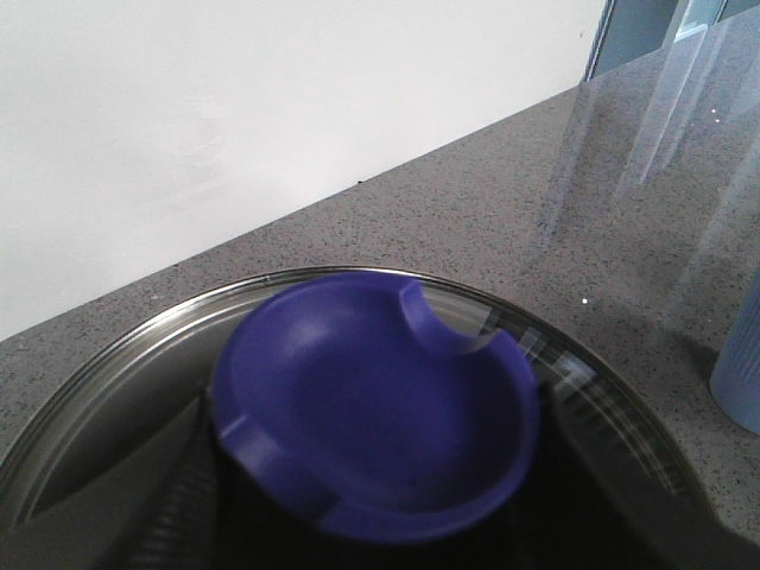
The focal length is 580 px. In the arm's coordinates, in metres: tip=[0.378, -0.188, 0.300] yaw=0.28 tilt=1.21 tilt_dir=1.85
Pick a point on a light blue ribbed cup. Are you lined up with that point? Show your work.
Light blue ribbed cup: at (734, 382)
Where the gripper would land if it went straight down: (378, 428)
Offset right in the image ≈ 0.206 m
Offset up in the image ≈ 0.141 m
Image right, in the arm's axes = (cos(yaw), sin(yaw)) = (cos(0.28), sin(0.28)) = (0.961, 0.276)
Image up, in the arm's axes = (-sin(yaw), cos(yaw)) = (-0.276, 0.961)
Move = offset right * image right + offset up * image up = 0.206 * (0.961, 0.276) + 0.141 * (-0.276, 0.961) = (0.159, 0.192) m
New position = tip + move = (0.378, -0.188) + (0.159, 0.192) = (0.537, 0.004) m
Length of the move = sqrt(0.159^2 + 0.192^2) = 0.249 m
Lined up (within 0.02 m)? 0.249 >= 0.02, so no
